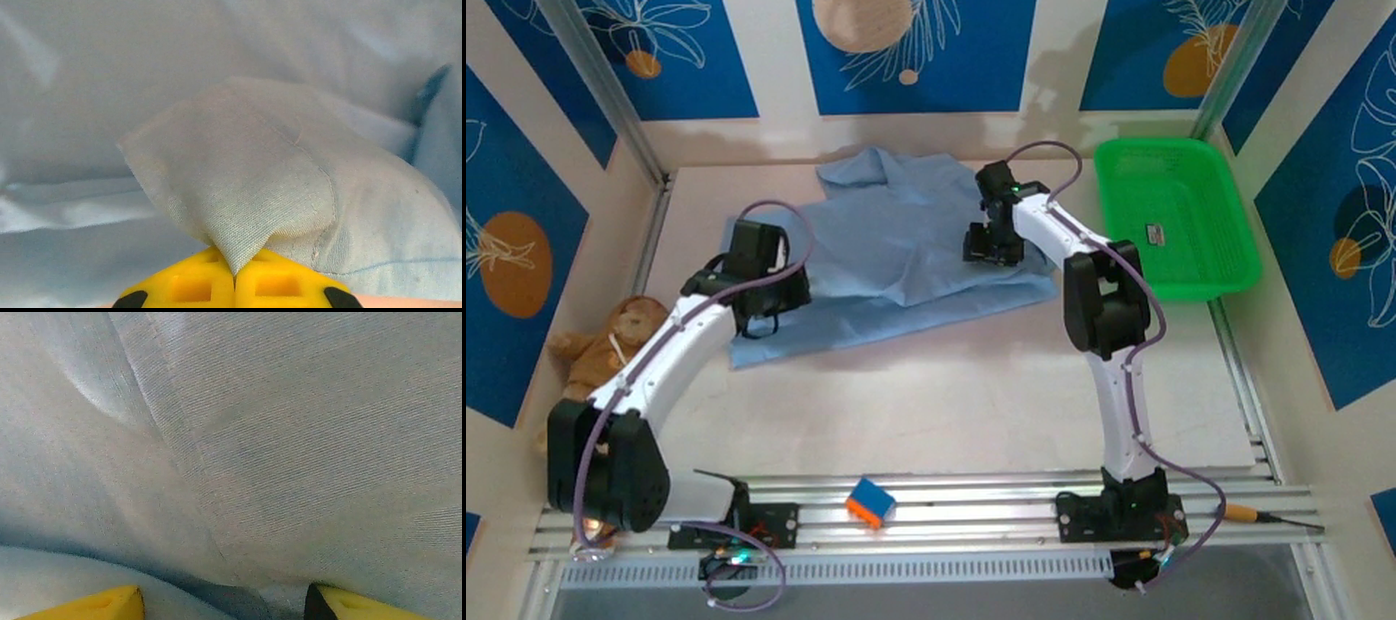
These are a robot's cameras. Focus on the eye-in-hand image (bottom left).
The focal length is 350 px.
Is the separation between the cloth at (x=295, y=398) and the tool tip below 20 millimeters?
No
